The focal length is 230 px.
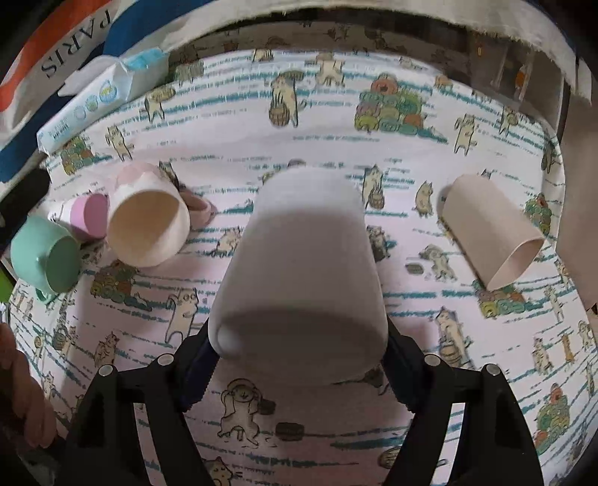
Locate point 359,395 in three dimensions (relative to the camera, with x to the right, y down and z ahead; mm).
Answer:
(37, 89, 120)

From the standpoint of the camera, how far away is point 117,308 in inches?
6.52

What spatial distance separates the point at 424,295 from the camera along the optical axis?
16.6 centimetres

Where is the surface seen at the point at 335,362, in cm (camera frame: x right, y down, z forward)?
(1.5, 4.7, 8.9)

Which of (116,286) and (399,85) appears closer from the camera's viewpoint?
(399,85)

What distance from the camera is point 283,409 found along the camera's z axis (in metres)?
0.117

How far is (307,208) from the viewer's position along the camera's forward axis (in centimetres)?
11.2

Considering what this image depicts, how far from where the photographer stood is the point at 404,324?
0.151m

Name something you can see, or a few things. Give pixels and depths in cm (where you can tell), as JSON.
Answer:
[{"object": "white cup", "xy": [299, 254], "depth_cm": 9.1}, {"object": "cloth", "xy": [299, 423], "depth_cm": 11.0}, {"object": "striped drape", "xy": [75, 49]}]

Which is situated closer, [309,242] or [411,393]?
[411,393]

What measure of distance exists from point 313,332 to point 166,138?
0.237 m

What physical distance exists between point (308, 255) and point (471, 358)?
0.503 ft

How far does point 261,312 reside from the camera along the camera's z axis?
7.8cm

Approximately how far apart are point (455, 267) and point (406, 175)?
0.378 ft

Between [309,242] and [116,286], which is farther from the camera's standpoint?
[116,286]

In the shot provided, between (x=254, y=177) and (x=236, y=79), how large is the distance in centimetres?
11.0

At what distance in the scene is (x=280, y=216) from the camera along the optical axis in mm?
111

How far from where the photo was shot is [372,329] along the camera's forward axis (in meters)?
0.079
